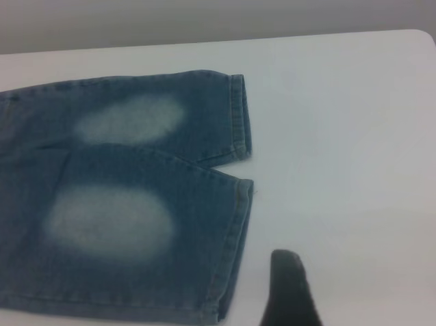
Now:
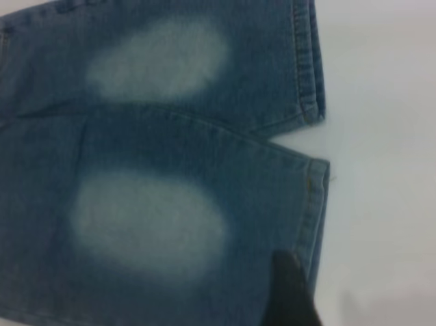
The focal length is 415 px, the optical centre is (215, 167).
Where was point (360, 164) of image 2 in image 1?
[275, 183]
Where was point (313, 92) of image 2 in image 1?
[243, 139]
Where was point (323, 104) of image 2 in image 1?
[250, 147]
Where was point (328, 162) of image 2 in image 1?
[252, 180]
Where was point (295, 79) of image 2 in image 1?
[230, 132]
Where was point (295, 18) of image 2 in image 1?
[232, 98]
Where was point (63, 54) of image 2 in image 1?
[57, 114]
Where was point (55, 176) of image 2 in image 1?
[36, 191]
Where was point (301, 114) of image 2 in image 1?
[234, 151]
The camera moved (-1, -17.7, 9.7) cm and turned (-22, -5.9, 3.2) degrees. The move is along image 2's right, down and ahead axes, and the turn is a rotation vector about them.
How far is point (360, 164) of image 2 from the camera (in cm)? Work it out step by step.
Same point in image 1: (275, 183)
Lens distortion: small
With the camera's turn undone = (275, 183) rotated by (22, 5.9, -3.2) degrees = (321, 11)
Shift in y = 11 − 164 = -153 px
Pixels from centre = 11 − 167 = -156 px
Depth = (focal length × move down − pixels from centre × move ahead) ÷ shift = (415 × (-17.7) − (-156) × 9.7) ÷ (-153) = (-7345.5 − (-1513.2)) ÷ (-153) = -5832.3 ÷ (-153) = 38.1 cm
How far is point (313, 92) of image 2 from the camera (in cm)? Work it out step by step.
Same point in image 1: (243, 139)
Lens distortion: small
With the camera's turn undone = (243, 139) rotated by (22, 5.9, -3.2) degrees = (286, -39)
Shift in y = -39 − 92 = -131 px
Pixels from centre = -39 − 167 = -206 px
Depth = (focal length × move down − pixels from centre × move ahead) ÷ shift = (415 × (-17.7) − (-206) × 9.7) ÷ (-131) = (-7345.5 − (-1998.2)) ÷ (-131) = -5347.3 ÷ (-131) = 40.8 cm
